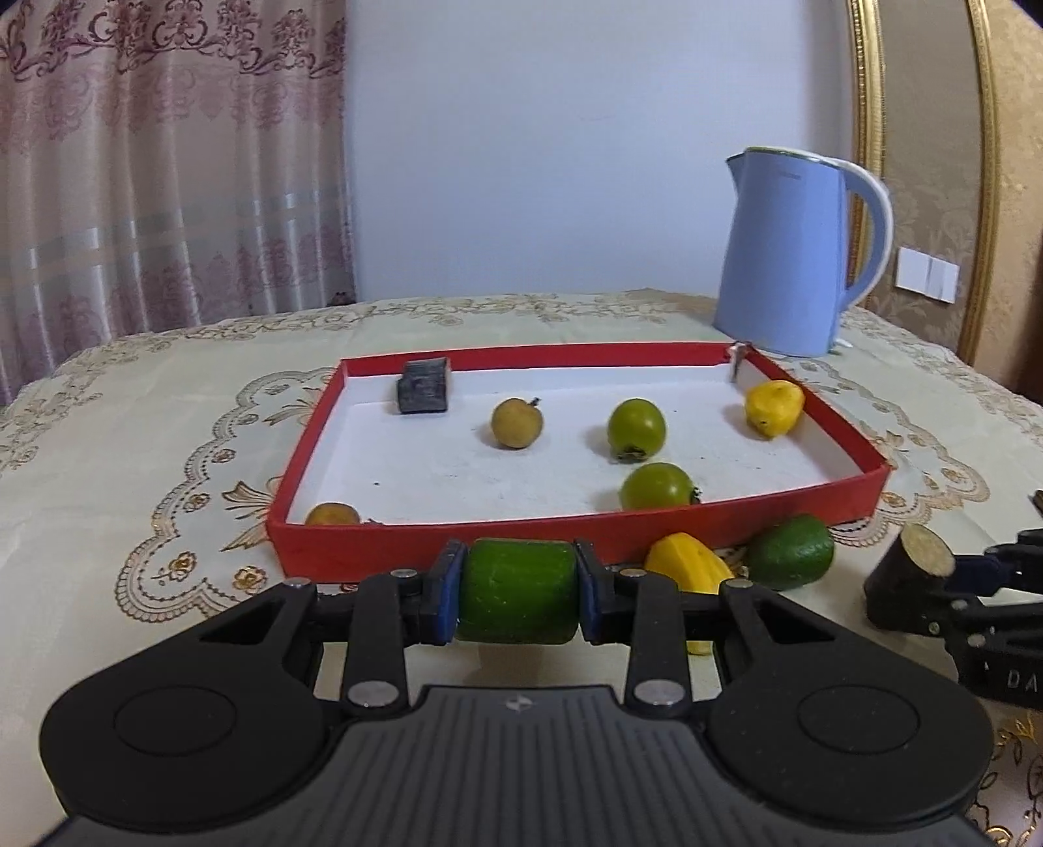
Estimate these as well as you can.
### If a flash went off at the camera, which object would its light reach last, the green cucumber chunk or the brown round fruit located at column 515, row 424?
the brown round fruit

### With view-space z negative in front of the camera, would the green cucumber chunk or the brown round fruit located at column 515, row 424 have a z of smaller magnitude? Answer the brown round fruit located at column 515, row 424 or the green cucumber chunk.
the green cucumber chunk

